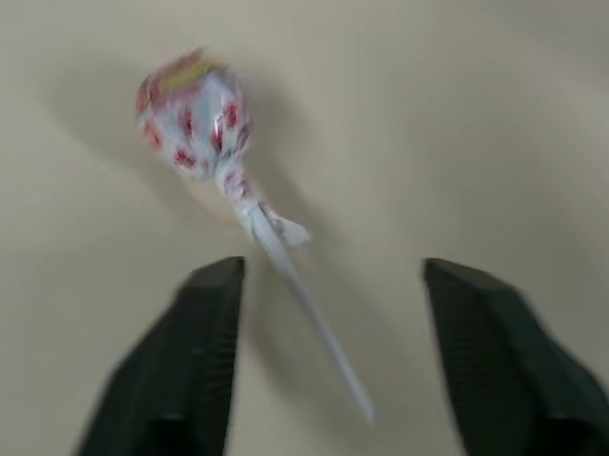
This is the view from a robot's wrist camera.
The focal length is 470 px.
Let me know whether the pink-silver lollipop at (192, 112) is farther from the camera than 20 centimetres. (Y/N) N.
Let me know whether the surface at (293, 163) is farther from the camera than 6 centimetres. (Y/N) Y.
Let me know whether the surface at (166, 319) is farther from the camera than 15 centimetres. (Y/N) N.
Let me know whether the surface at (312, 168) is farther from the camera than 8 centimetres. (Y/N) Y.
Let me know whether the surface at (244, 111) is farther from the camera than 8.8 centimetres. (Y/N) Y.
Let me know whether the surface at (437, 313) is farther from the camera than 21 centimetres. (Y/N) N.
